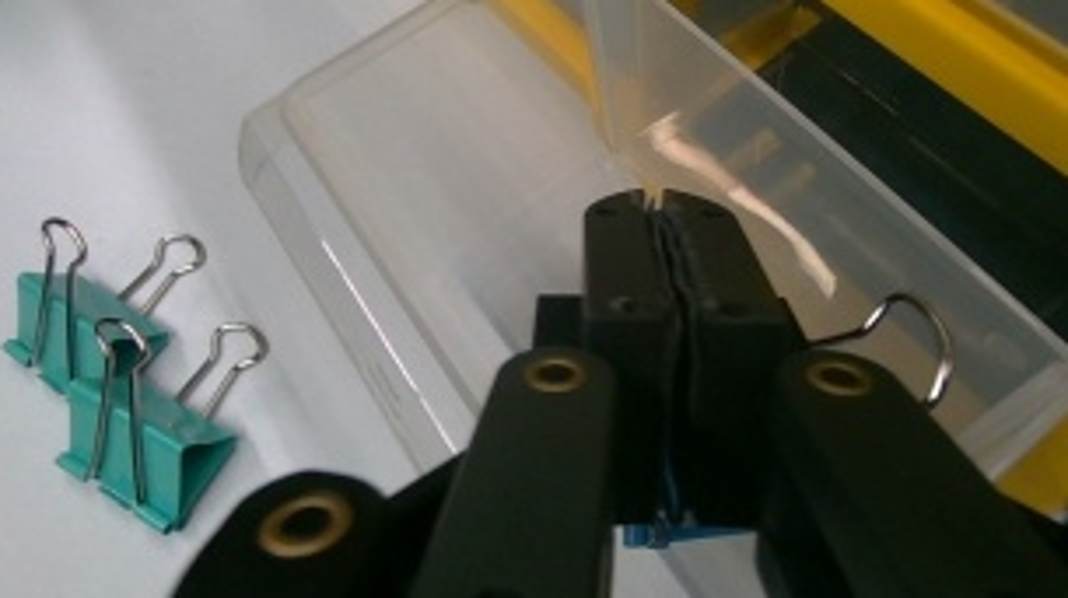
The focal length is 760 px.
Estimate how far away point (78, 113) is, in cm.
28.3
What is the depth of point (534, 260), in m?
0.222
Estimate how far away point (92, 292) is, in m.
0.237
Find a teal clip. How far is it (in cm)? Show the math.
Position in the image: (148, 445)
Endpoints: (74, 382), (232, 439)
Apparent size = sqrt((232 - 74)^2 + (439 - 382)^2) = 168 px
Physical size: about 4.4 cm
Depth = focal length * physical size / apparent size = 760 * 4.4 / 168 = 19.9 cm
